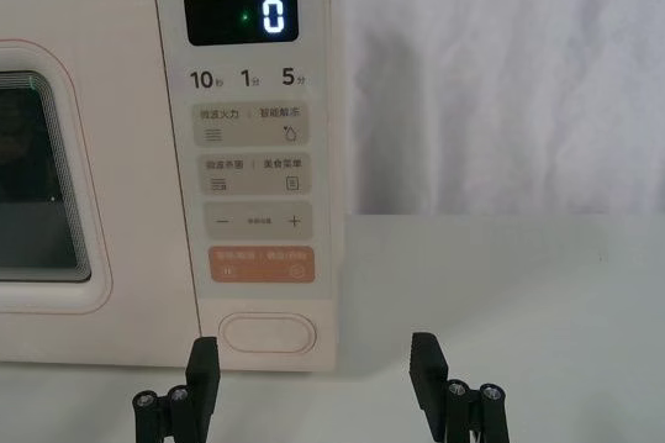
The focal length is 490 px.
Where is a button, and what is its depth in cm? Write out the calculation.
Position in the image: (265, 331)
Edge pixels: (220, 333), (315, 333)
Size in the image = 315 - 220 = 95 px
Actual size ≈ 5.7 cm
Depth = focal length * actual size / size in the image = 490 * 5.7 / 95 = 29.4 cm
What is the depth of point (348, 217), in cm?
53.5
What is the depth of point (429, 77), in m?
0.556
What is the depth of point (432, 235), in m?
0.489
